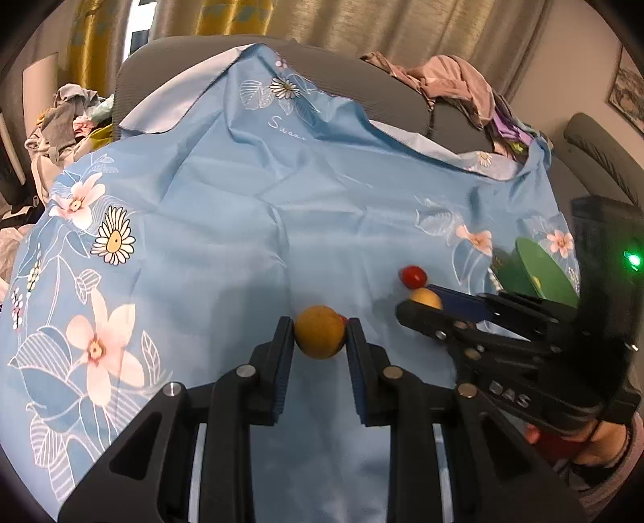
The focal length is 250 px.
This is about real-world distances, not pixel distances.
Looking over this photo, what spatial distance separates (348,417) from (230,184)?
0.280 meters

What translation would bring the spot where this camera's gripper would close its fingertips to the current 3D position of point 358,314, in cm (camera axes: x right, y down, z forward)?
(3.4, 1.3, 9.4)

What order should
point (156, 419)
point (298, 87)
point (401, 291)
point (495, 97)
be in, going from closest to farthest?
1. point (156, 419)
2. point (401, 291)
3. point (298, 87)
4. point (495, 97)

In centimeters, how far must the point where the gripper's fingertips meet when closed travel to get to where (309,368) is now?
6.5

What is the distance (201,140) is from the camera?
326 millimetres

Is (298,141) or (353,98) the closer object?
(298,141)

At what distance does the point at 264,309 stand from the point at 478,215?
0.453 metres

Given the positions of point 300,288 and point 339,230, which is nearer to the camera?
point 300,288

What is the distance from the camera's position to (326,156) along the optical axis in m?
0.412

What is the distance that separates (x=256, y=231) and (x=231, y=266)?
39 mm

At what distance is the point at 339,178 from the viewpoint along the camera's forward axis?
1.186ft

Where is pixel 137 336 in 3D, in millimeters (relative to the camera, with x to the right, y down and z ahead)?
(-142, 56, 143)

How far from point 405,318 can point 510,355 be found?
0.073 m

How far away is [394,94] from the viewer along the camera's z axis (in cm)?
47.8

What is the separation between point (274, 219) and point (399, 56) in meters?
0.838

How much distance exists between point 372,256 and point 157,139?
383 mm

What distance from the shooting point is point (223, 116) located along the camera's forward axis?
35.0 cm

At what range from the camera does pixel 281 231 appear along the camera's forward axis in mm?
237

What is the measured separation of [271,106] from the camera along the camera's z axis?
0.404 metres

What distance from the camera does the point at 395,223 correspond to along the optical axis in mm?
301

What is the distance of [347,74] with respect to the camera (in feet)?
1.398

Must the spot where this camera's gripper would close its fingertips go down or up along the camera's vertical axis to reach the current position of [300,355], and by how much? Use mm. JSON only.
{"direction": "down", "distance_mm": 37}

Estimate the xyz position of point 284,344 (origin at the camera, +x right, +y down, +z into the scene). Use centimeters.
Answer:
(-1.6, 3.3, 9.5)

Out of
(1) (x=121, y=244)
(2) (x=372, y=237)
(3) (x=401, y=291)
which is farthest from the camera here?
(2) (x=372, y=237)

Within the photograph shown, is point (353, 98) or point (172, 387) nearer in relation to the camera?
point (172, 387)

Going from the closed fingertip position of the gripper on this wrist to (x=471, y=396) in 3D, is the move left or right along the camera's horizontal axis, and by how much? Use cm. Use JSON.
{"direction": "right", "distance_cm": 4.8}

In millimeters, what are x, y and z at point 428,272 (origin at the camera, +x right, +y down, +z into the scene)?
(133, 12, 290)
